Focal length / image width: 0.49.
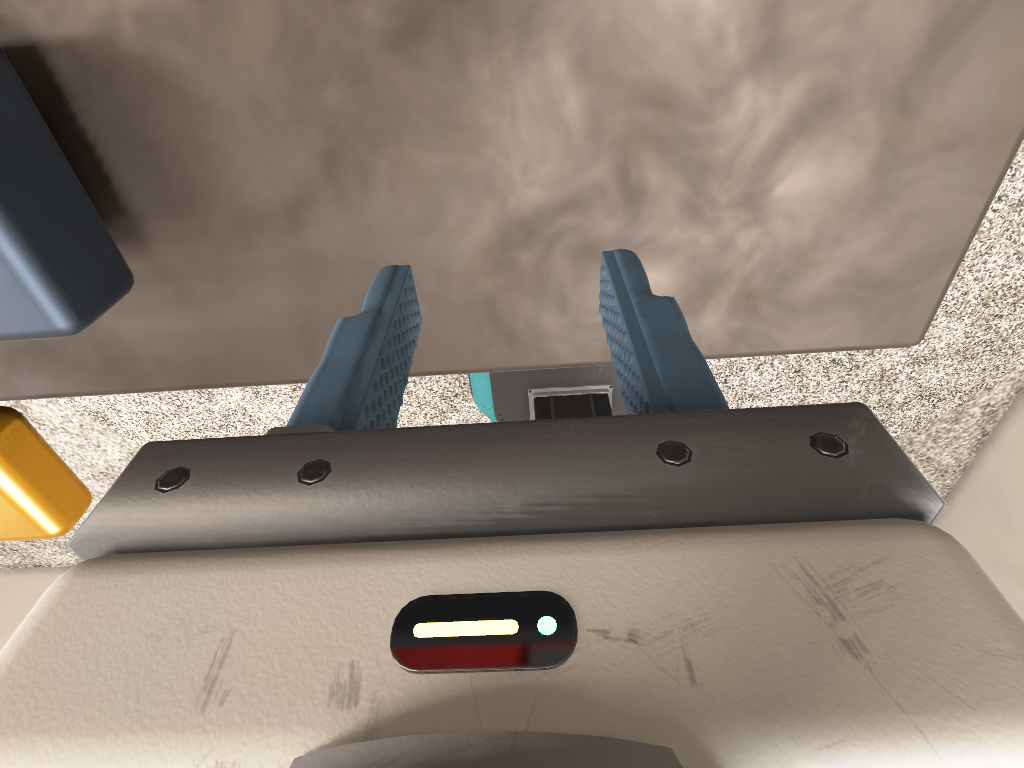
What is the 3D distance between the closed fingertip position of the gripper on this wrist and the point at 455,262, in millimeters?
171

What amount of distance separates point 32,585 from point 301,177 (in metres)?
2.566

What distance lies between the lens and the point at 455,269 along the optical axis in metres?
0.326

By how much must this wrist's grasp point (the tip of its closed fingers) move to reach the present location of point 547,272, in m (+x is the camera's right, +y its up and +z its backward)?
(0.024, 0.040, -0.166)

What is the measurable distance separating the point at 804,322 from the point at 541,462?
341 millimetres

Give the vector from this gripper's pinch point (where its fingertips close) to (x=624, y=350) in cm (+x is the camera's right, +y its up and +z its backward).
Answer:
(2.8, -2.2, 3.8)

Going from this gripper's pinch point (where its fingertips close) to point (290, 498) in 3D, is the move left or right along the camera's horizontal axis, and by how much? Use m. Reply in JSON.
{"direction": "left", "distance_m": 0.029}

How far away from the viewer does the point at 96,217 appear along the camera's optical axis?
266 millimetres

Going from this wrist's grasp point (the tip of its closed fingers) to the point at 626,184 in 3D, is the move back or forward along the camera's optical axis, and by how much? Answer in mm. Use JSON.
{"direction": "forward", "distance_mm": 132}

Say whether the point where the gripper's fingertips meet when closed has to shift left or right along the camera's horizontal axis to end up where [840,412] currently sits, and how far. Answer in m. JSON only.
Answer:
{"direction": "right", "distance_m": 0.049}

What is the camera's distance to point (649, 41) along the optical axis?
0.251m

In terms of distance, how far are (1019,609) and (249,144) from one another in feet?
7.210

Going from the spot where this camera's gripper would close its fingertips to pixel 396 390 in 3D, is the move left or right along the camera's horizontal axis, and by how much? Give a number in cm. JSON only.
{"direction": "left", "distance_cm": 2.7}

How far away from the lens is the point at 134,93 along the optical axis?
0.265 m

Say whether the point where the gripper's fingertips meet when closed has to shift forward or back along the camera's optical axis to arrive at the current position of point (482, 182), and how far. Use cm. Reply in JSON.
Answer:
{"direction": "forward", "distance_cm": 13.1}

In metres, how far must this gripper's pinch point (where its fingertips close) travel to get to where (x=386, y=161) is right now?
0.168

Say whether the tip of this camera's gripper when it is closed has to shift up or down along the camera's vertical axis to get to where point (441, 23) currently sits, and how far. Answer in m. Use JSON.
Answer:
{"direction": "up", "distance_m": 0.140}

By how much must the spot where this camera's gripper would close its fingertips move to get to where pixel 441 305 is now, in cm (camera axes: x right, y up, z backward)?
(-4.5, 2.1, -18.0)

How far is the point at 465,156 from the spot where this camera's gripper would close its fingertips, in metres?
0.156

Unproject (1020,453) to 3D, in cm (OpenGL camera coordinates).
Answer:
(145.8, -19.9, -149.7)
